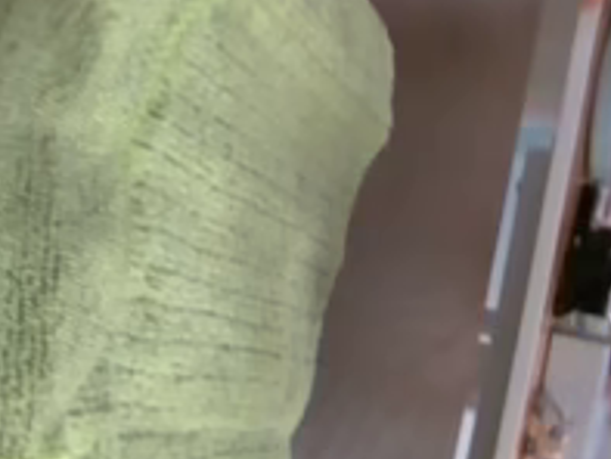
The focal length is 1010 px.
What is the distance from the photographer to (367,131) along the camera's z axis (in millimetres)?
339

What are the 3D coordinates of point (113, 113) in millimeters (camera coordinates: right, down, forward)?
(-34, -21, 179)

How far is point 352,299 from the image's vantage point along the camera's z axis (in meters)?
0.40

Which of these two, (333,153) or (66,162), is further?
(333,153)

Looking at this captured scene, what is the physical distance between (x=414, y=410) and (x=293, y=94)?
32.4 cm

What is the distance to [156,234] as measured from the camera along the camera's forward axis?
21.1 centimetres

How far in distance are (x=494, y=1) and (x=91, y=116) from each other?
0.42 meters

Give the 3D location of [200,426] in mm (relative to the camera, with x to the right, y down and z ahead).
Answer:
(-27, 50, 255)

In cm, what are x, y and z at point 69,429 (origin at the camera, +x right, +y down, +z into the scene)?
(-4.4, 3.7, 18.3)

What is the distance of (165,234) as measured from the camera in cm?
21.5

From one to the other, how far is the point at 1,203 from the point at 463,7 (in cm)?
37.4

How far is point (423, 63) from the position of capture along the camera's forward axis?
0.43m

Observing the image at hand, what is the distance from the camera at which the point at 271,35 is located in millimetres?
252

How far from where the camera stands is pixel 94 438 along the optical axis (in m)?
0.20

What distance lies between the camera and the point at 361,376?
43.7 cm

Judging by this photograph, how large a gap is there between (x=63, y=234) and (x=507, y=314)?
0.92m

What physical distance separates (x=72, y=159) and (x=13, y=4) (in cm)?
3.4

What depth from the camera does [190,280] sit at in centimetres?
23.4

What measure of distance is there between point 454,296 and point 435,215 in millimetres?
105
